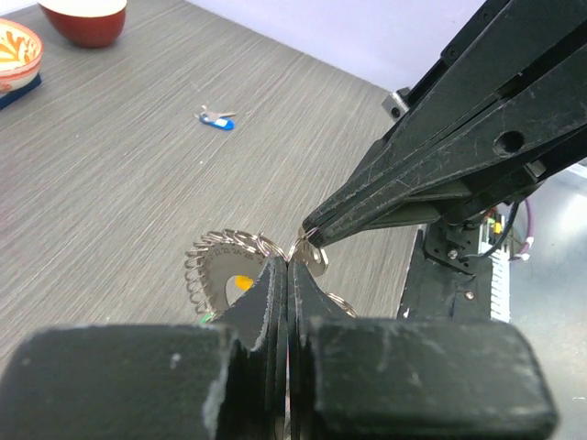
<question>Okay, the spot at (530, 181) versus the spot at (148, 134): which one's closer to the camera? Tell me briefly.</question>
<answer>The spot at (530, 181), it seems.</answer>
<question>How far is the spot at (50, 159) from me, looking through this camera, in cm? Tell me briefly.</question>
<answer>Roughly 40.6 cm from the viewpoint.</answer>
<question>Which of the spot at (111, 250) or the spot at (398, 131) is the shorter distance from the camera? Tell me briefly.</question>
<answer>The spot at (398, 131).</answer>
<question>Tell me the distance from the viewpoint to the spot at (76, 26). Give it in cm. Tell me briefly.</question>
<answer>Roughly 49.4 cm from the viewpoint.</answer>
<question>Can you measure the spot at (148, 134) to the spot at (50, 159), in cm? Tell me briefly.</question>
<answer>About 11.3 cm apart.</answer>
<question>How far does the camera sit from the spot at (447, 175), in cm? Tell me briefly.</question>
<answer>13.4 cm or so.</answer>
